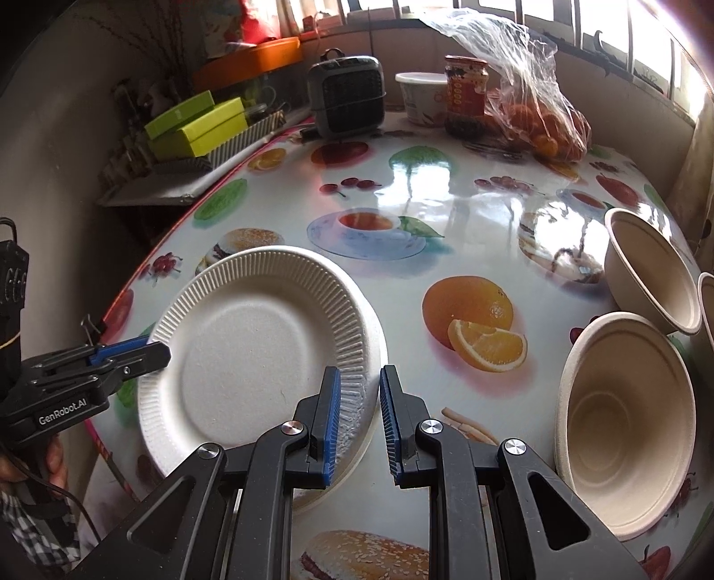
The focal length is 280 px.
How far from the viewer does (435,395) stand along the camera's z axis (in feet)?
0.489

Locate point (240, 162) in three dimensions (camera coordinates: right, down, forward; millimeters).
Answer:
(-231, -281, 461)

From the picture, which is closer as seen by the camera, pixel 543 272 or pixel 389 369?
pixel 389 369

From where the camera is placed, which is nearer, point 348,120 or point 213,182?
point 348,120

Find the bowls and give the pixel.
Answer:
[625, 420]

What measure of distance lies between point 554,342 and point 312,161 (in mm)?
356

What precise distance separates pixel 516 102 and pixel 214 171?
1.742ft

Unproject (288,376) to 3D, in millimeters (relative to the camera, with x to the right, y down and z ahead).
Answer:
(-37, 40, 143)

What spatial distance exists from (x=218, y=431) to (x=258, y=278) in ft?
0.323

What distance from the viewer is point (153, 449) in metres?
0.115

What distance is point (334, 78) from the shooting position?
0.947ft

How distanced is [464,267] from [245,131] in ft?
1.639

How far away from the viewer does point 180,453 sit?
0.399 feet

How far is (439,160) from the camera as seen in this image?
0.302m

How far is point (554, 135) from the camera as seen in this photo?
0.878 feet

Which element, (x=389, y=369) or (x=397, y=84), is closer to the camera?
(x=389, y=369)

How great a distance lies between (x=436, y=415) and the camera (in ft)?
0.467

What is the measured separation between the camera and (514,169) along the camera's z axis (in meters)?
0.281
